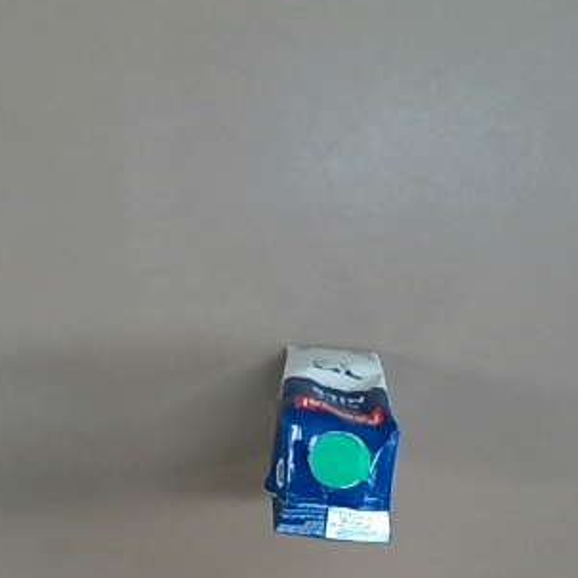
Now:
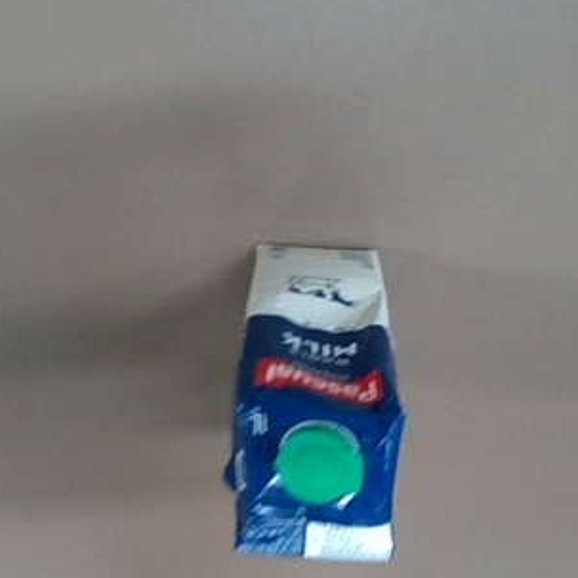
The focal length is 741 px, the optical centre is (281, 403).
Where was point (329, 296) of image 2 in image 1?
[343, 372]
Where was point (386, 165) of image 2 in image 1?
[385, 291]
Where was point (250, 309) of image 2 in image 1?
[286, 376]
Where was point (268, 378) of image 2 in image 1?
[303, 404]
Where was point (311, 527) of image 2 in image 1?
[331, 512]
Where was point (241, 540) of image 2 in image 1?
[278, 522]
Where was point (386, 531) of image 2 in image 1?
[385, 517]
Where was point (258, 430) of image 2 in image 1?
[295, 437]
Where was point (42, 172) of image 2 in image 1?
[132, 285]
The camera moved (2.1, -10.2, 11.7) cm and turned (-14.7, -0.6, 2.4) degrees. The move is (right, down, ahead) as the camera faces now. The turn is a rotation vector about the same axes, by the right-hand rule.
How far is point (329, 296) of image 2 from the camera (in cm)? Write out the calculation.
Match in image 1: (343, 372)
Lens distortion: small
With the camera's turn undone = (343, 372) rotated by (14.7, 0.6, -2.4) degrees = (348, 172)
Disparity in y = 172 - 296 = -124 px
Pixels from centre = 172 - 403 = -231 px
Depth = (focal length · move down - pixels from centre · move ahead) / disparity = (741 · (-10.2) - (-231) · 11.7) / (-124) = (-7558.2 - (-2702.7)) / (-124) = -4855.5 / (-124) = 39.2 cm
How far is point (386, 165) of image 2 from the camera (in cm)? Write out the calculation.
Match in image 1: (385, 291)
Lens distortion: small
With the camera's turn undone = (385, 291) rotated by (14.7, 0.6, -2.4) degrees = (392, 79)
Disparity in y = 79 - 165 = -86 px
Pixels from centre = 79 - 403 = -324 px
Depth = (focal length · move down - pixels from centre · move ahead) / disparity = (741 · (-10.2) - (-324) · 11.7) / (-86) = (-7558.2 - (-3790.8)) / (-86) = -3767.4 / (-86) = 43.8 cm
